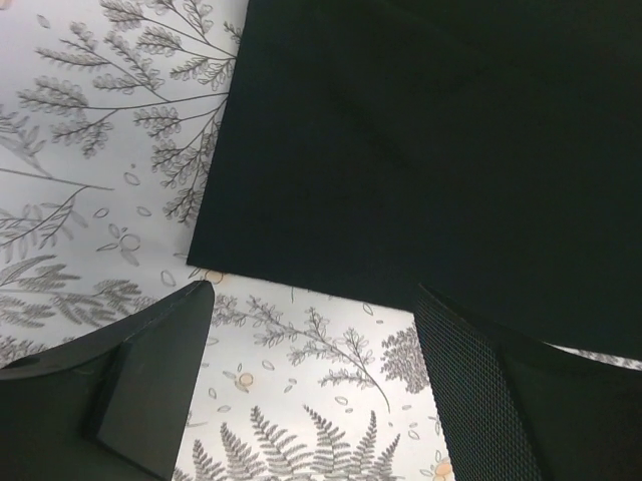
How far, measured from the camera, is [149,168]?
173 millimetres

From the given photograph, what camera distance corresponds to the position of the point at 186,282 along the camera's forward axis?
191 millimetres

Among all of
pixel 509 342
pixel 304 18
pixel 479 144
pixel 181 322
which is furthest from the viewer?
pixel 479 144

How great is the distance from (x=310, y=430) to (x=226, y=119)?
0.178 m

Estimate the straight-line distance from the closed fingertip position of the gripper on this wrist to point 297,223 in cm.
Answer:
5.2

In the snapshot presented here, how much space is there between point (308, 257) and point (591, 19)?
18.3 centimetres

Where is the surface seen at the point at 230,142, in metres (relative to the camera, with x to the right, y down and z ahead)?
(-0.037, -0.045, 0.176)

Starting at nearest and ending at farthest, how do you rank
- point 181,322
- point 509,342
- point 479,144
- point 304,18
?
point 509,342
point 181,322
point 304,18
point 479,144

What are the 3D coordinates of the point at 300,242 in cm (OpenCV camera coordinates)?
(-0.6, -0.1, 19.6)

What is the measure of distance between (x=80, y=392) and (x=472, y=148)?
194 mm

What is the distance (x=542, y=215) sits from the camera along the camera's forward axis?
21.9cm

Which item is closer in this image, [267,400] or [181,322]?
[181,322]

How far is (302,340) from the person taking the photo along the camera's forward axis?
213 millimetres

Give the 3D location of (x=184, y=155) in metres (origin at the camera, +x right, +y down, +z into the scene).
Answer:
(-0.057, -0.039, 0.174)

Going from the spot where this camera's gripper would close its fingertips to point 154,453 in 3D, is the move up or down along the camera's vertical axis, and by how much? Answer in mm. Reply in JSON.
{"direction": "down", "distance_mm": 36}

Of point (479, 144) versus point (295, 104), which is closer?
point (295, 104)

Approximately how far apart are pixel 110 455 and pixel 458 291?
0.190 m

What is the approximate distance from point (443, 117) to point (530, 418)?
157 millimetres

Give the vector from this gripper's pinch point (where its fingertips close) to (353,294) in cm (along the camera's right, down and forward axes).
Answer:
(2.3, 0.9, 6.1)

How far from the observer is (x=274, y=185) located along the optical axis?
0.186 metres

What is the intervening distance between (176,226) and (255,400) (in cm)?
10.6

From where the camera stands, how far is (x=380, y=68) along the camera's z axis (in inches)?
7.09

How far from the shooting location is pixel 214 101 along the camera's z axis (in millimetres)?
171

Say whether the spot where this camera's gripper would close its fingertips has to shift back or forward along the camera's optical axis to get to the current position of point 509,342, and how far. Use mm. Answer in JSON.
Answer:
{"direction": "back", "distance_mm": 61}

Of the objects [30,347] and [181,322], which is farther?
[30,347]

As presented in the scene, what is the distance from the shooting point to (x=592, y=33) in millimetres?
195

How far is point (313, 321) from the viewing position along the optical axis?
211mm
